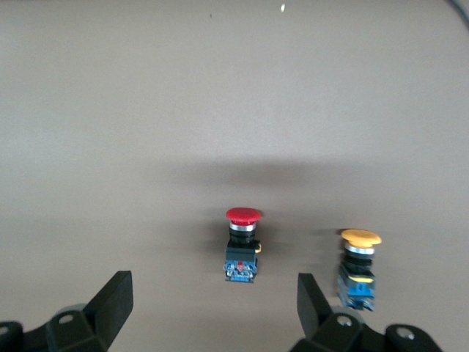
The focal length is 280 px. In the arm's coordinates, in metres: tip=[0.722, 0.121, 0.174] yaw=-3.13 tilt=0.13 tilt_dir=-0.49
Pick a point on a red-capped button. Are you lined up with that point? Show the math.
Red-capped button: at (243, 216)
Where the gripper would land: (239, 225)
Offset right in the image: about 0.004 m
Offset up in the image: about 0.010 m
Image right, in the arm's axes = (cos(yaw), sin(yaw)) = (cos(-3.13), sin(-3.13)) = (-1.000, -0.012)
Image up, in the arm's axes = (-sin(yaw), cos(yaw)) = (0.012, -1.000)
Move = offset right * image right + offset up * image up = 0.004 * (-1.000, -0.012) + 0.010 * (0.012, -1.000) = (-0.004, -0.010) m
New position = tip + move = (0.722, 0.121) + (-0.004, -0.010) = (0.718, 0.111) m
Length of the move = sqrt((-0.004)^2 + (-0.010)^2) = 0.011 m
Lined up (within 0.02 m)? 0.011 < 0.02, so yes
